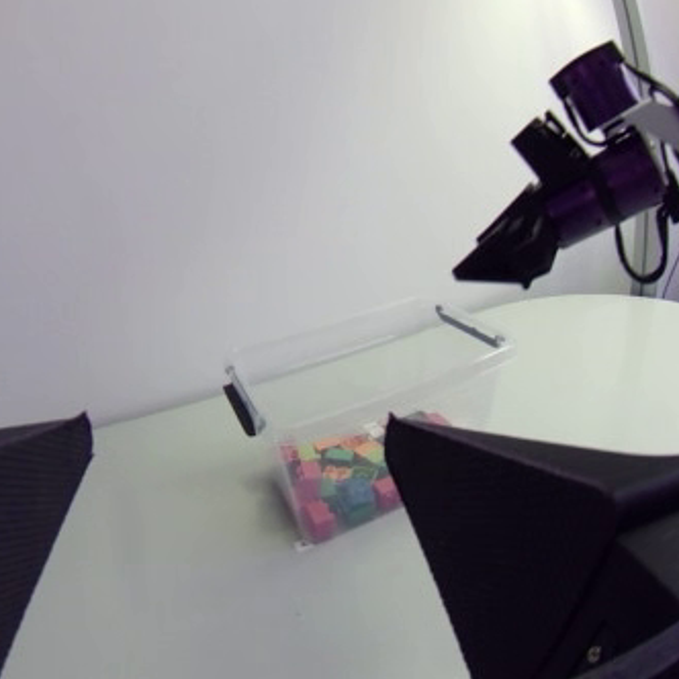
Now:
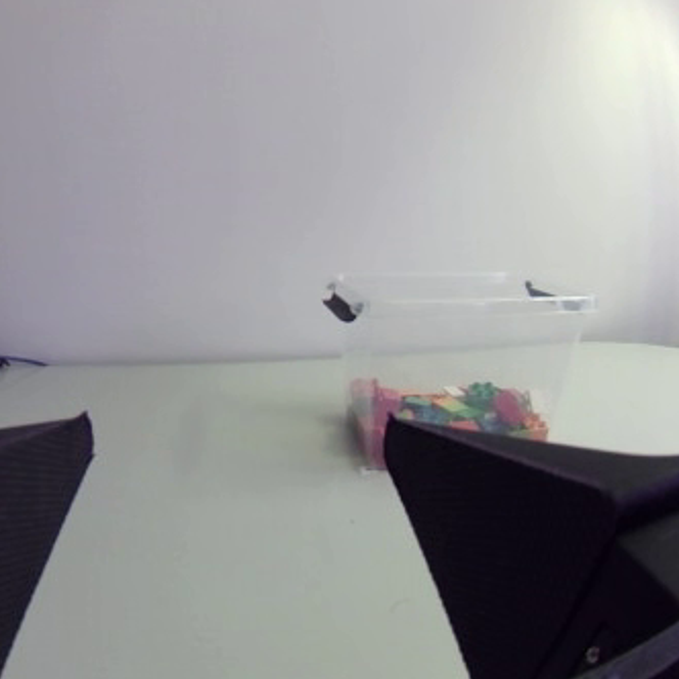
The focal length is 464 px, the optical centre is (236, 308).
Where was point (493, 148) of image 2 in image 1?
[384, 130]
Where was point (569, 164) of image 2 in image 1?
[468, 128]
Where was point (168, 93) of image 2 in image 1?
[18, 150]
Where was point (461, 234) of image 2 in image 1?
[359, 229]
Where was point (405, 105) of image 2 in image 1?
[281, 105]
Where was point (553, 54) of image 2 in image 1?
[440, 11]
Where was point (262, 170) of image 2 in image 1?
[136, 214]
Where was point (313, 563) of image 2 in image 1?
[273, 662]
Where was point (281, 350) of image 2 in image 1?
[196, 387]
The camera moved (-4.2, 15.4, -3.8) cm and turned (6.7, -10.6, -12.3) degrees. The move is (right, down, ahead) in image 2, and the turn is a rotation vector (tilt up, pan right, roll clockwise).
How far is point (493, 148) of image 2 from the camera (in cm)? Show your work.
Same point in image 1: (384, 130)
Lens distortion: too large to triangulate
Estimated depth ≈ 75.1 cm
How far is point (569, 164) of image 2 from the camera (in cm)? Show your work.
Same point in image 1: (468, 128)
Lens distortion: too large to triangulate
Estimated depth ≈ 75.8 cm
